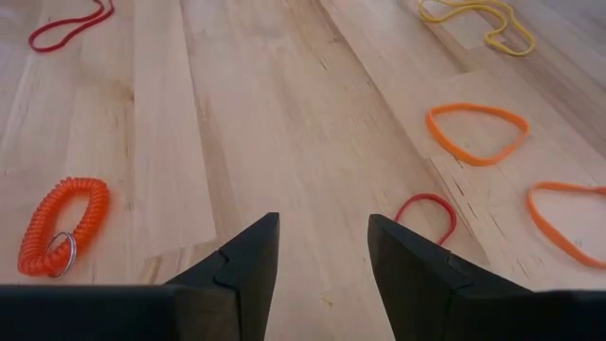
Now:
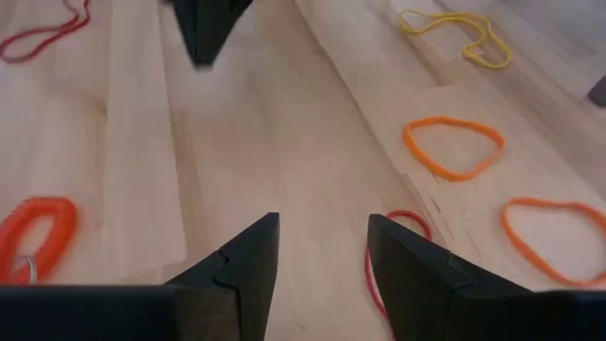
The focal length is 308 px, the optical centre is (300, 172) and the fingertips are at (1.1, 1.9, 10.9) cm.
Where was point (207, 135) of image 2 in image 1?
[232, 120]
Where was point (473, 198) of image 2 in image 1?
[498, 182]
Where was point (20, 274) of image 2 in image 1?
[60, 249]
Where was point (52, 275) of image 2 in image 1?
[90, 251]
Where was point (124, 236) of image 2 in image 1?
[155, 216]
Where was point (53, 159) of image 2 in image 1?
[85, 143]
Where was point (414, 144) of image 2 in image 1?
[437, 130]
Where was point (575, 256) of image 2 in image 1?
[604, 240]
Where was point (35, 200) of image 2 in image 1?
[71, 181]
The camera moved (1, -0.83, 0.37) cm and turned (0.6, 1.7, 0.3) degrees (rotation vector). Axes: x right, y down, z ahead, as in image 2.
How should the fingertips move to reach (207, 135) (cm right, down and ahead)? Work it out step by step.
In image 1: (232, 120)
Lens distortion: small
Without the rotation = (232, 120) rotated by (-0.6, -1.7, -0.3) degrees = (222, 123)
Disparity in x = 222 - 207 = 15 px
Pixels from centre = 222 - 300 = -78 px
Depth = (focal length · move right - pixels from centre · move ahead) / disparity = (308 · 1 - (-78) · 0.37) / 15 = (308 - (-28.86)) / 15 = 336.86 / 15 = 22.5 cm
Right of the camera = (x - centre x) · depth / focal length = (207 - 300) · 22.5 / 308 = -6.8 cm
Down from the camera = (y - centre y) · depth / focal length = (135 - 172) · 22.5 / 308 = -2.7 cm
Offset = (right, down, depth) - fingertips = (-6.8, -2.7, 22.5) - (1.1, 1.9, 10.9) = (-7.9, -4.6, 11.6) cm
Between the fingers? no
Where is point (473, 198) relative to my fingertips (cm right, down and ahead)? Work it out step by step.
In image 1: (498, 182)
Lens distortion: small
Without the rotation = (498, 182) rotated by (-0.6, -1.7, -0.3) degrees = (485, 184)
Disparity in y = 184 - 198 = -14 px
Pixels from centre = 184 - 172 = 12 px
Depth = (focal length · move down - pixels from centre · move ahead) / disparity = (308 · (-0.83) - 12 · 0.37) / (-14) = (-255.64 - 4.44) / (-14) = -260.08 / (-14) = 18.6 cm
Right of the camera ≈ 10.6 cm
Down from the camera ≈ 1.6 cm
Offset = (right, down, depth) - fingertips = (10.6, 1.6, 18.6) - (1.1, 1.9, 10.9) = (9.5, -0.3, 7.7) cm
Between the fingers? no
